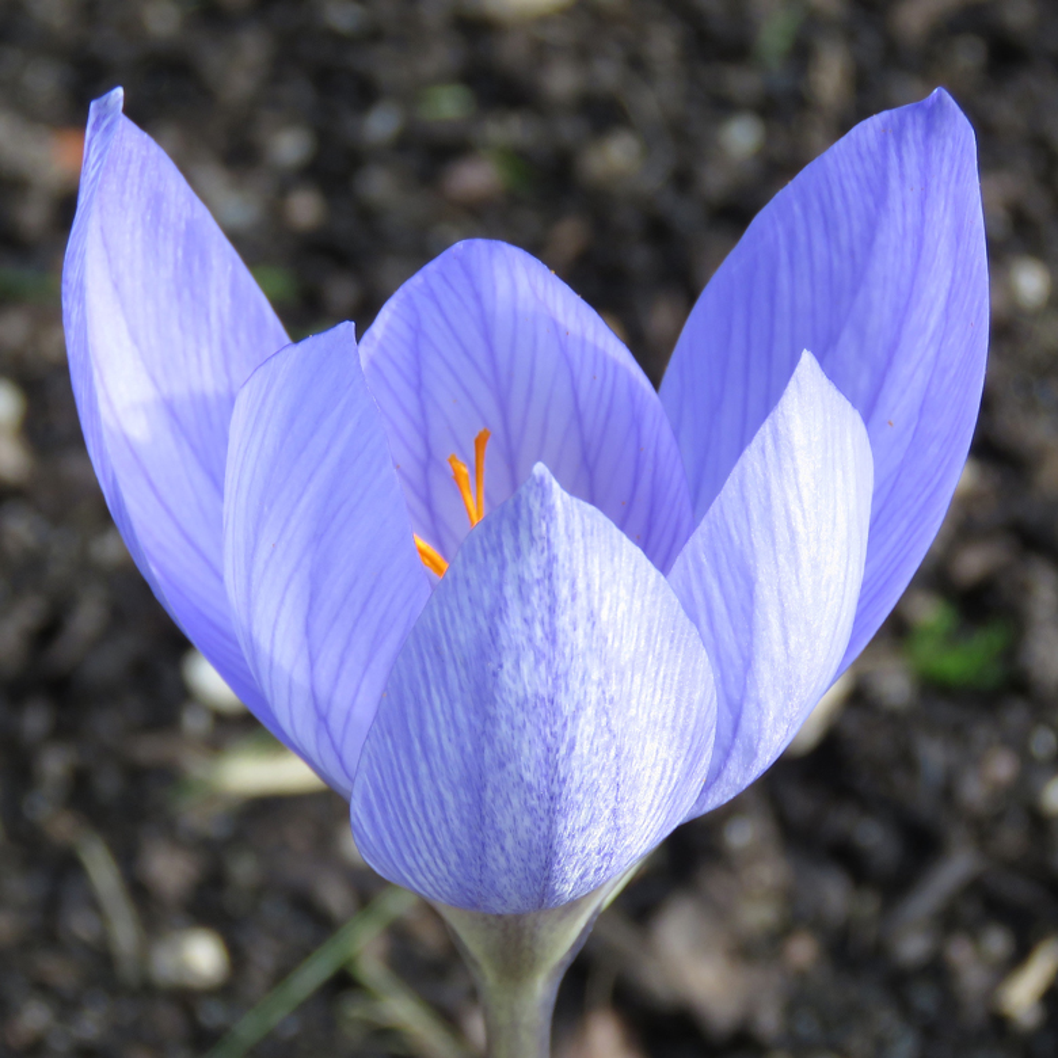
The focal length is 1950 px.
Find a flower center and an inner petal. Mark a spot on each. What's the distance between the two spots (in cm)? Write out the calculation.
Flower center: at (467, 499), depth: about 12.2 cm
Inner petal: at (521, 396), depth: about 12.5 cm
Difference across the image: about 0.7 cm
Depth difference = 12.5 - 12.2 = 0.3 cm
Distance = sqrt(difference across the image^2 + depth difference^2) = sqrt(0.7^2 + 0.3^2) = 0.8 cm
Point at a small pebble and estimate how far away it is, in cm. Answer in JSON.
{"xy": [190, 961], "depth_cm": 20.4}
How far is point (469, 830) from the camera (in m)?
0.103
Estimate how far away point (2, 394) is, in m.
0.237
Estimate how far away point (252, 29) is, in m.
0.269
